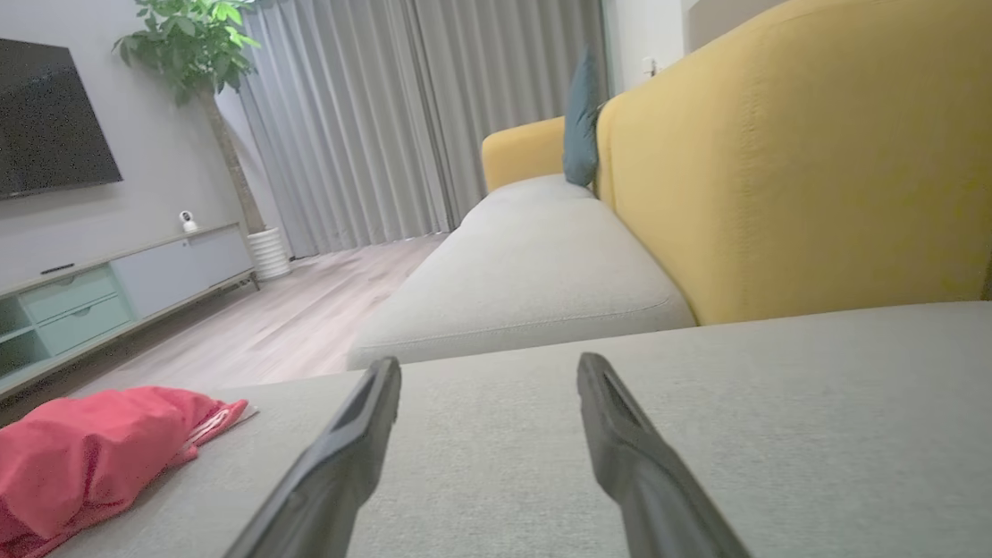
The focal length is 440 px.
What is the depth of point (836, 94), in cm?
43.8
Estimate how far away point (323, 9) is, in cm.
336.6
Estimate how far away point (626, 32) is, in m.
2.503
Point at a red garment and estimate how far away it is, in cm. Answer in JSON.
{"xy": [44, 477], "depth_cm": 30.5}
